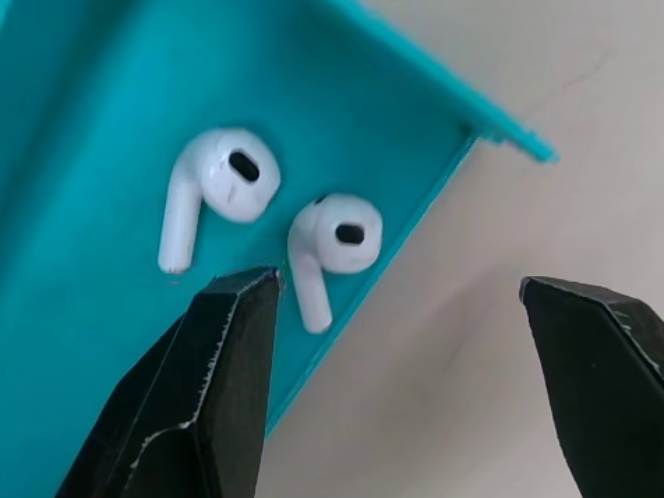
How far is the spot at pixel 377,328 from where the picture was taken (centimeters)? 12.9 centimeters
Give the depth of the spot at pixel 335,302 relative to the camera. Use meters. 0.125 meters
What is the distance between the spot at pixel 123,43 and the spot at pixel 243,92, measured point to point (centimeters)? 2.3 centimeters
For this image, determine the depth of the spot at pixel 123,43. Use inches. 4.1 inches
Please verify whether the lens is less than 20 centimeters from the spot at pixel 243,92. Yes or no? Yes
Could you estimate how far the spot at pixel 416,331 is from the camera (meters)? 0.130 meters
